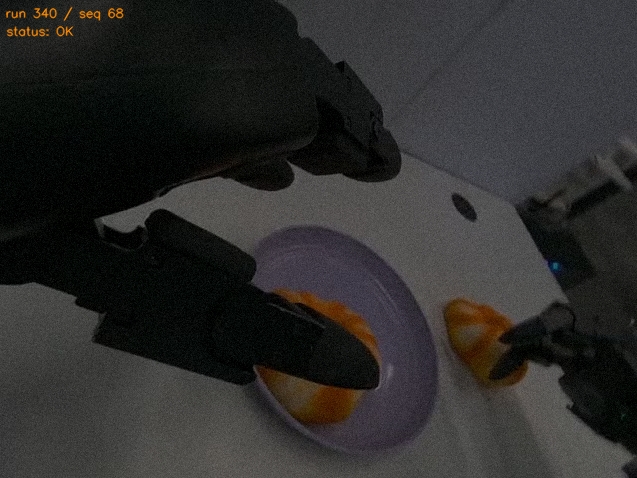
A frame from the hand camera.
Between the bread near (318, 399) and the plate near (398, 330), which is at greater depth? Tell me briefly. The plate is further away.
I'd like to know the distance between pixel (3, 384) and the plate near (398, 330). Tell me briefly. About 0.295 m.
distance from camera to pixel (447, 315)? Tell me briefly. Pixel (447, 315) sits about 0.430 m away.
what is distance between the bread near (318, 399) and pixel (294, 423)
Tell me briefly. About 0.021 m apart.
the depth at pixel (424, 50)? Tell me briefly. 0.487 m.
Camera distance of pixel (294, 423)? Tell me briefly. Around 0.248 m.
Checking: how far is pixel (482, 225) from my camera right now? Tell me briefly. I'd say 0.617 m.
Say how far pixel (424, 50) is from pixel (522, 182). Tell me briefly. Approximately 0.333 m.
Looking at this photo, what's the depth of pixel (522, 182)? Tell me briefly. 0.691 m from the camera.
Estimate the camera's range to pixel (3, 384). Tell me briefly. I'd say 0.209 m.
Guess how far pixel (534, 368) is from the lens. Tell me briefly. 0.467 m or so.
